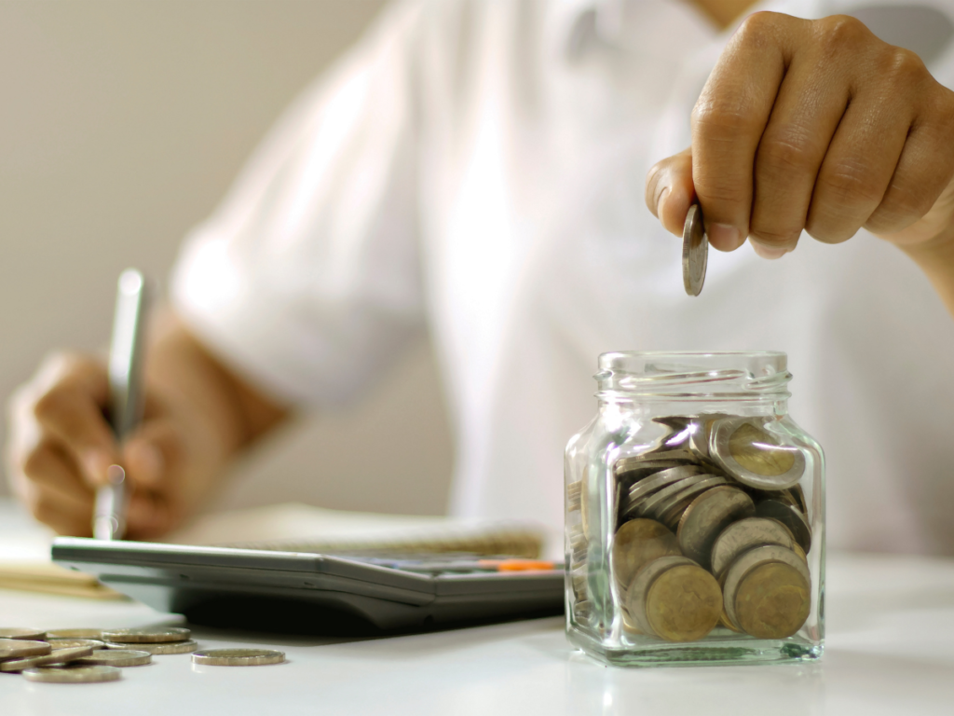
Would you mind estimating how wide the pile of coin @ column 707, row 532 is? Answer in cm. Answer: 6.2 centimeters
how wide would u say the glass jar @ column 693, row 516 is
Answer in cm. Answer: 6.6 centimeters
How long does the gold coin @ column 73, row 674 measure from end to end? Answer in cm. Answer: 2.4 centimeters
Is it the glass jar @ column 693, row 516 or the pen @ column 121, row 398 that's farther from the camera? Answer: the pen
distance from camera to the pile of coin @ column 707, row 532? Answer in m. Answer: 0.351 meters
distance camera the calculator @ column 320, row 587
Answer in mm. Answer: 375 millimeters
